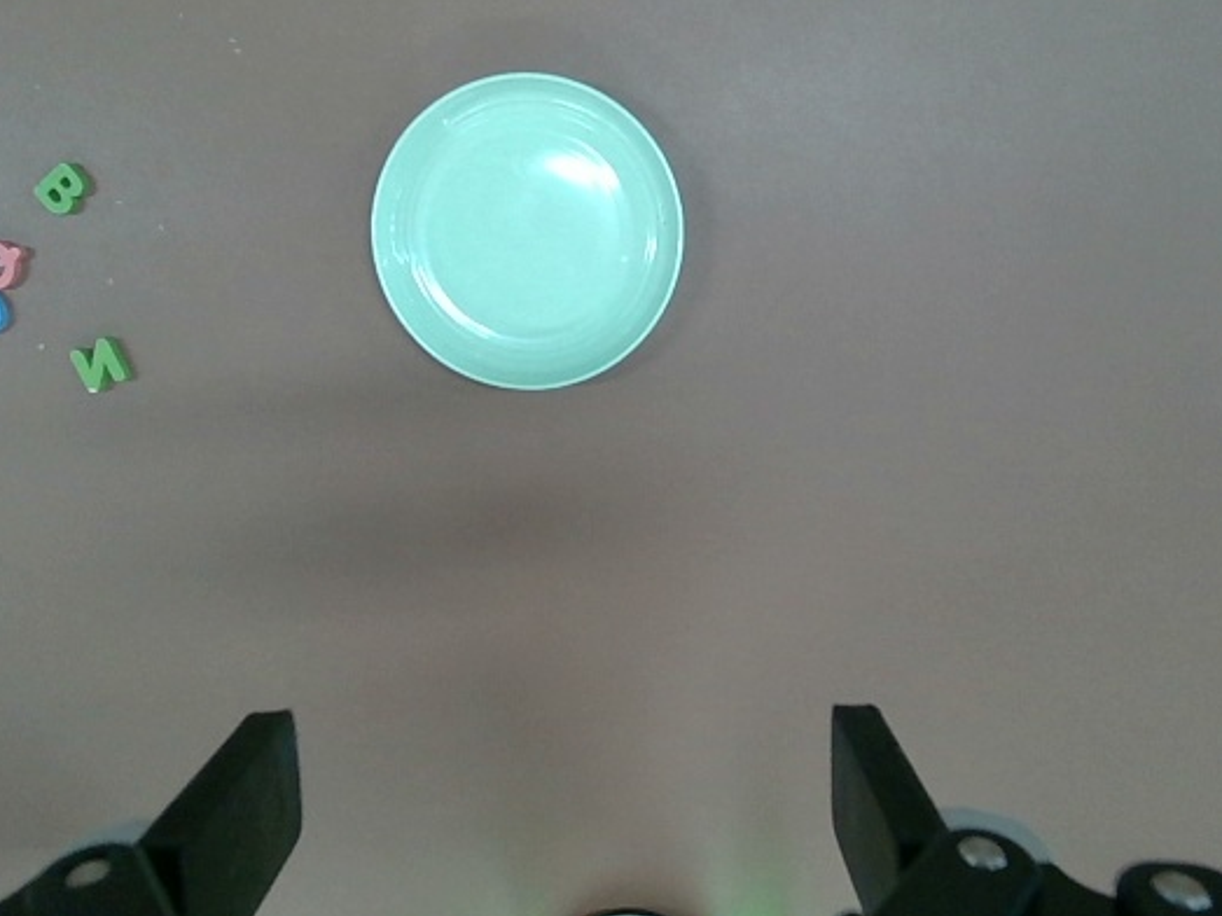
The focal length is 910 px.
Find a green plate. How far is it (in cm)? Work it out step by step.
Location: (526, 232)
Endpoints: (526, 73), (526, 389)
Apparent span = 389 - 73 = 316 px
Actual span: about 20.0 cm
Distance from the camera = focal length * actual span / apparent span = 910 * 20.0 / 316 = 57.6 cm
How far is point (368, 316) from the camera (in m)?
0.61
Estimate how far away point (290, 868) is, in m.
0.70
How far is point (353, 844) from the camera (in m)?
0.69
